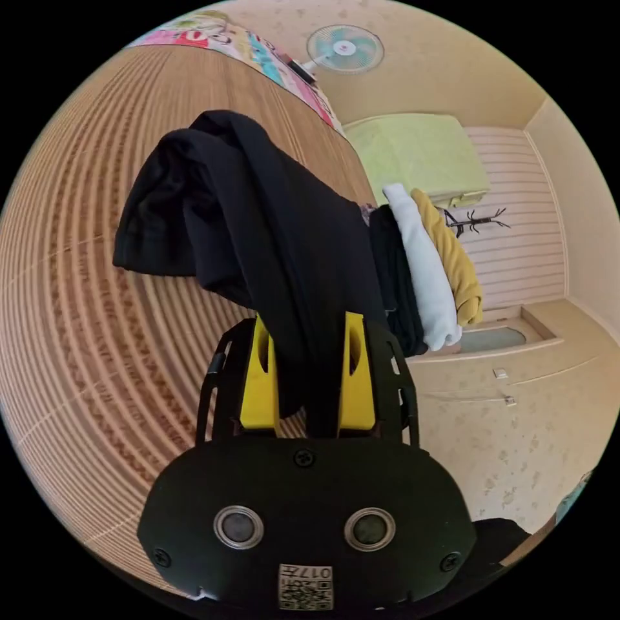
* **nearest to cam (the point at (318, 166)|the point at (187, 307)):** point at (187, 307)
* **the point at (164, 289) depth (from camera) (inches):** 4.1
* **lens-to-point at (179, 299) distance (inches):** 4.5
